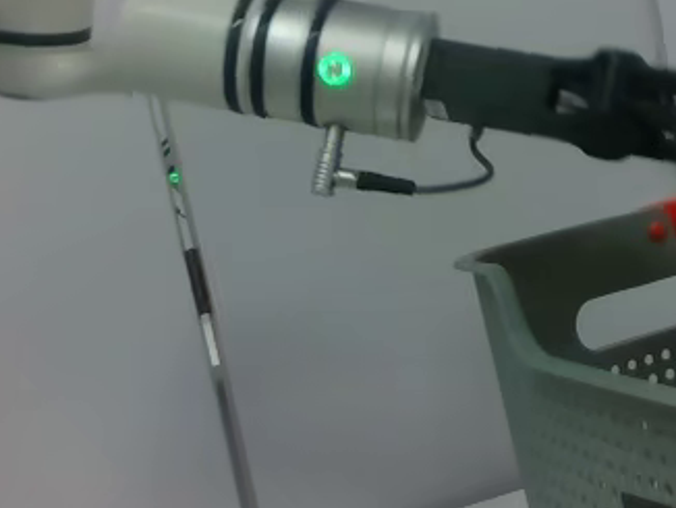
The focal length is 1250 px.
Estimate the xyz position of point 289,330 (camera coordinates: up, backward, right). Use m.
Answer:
(-0.050, -0.828, -0.032)

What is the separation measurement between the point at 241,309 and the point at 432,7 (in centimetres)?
23.7

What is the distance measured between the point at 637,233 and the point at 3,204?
0.39 meters

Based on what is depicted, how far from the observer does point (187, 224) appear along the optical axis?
0.81 m

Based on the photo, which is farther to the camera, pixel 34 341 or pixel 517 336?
pixel 34 341

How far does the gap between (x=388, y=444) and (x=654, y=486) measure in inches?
16.19

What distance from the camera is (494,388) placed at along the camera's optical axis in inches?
33.89

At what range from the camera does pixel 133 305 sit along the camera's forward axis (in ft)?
2.65

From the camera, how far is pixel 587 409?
0.48 meters

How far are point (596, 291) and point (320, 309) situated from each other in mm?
251

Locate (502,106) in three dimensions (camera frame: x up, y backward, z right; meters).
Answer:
(0.063, -0.535, 0.071)

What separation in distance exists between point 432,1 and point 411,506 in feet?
1.11

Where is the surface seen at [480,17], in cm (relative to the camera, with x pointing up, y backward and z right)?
(16.0, -83.8, 9.6)

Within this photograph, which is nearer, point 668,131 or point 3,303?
point 668,131

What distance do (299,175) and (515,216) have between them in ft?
0.50

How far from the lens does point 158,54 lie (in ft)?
1.85

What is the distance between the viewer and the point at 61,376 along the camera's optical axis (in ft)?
2.63

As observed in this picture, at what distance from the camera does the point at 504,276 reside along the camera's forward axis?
0.53 meters

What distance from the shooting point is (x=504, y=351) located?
540 millimetres

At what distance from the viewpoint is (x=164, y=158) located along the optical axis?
31.61 inches

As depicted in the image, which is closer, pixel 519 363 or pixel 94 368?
pixel 519 363
